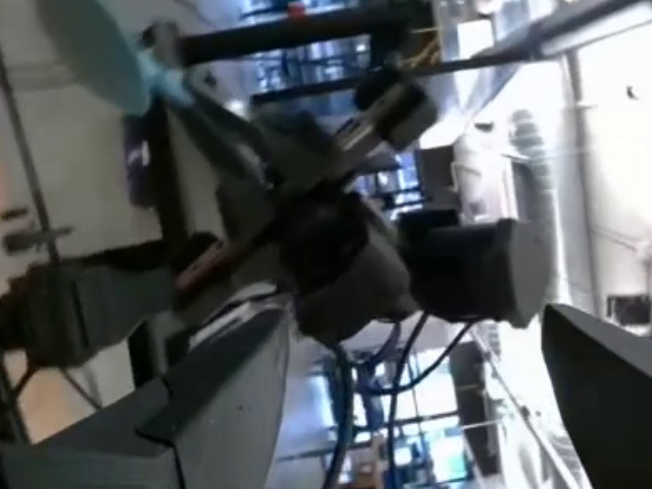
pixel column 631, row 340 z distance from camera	0.083 m.
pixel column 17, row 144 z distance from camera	2.154 m.
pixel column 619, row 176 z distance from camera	3.544 m.
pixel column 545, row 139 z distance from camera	4.069 m.
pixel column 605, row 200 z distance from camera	3.772 m.
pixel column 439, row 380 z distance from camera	5.176 m.
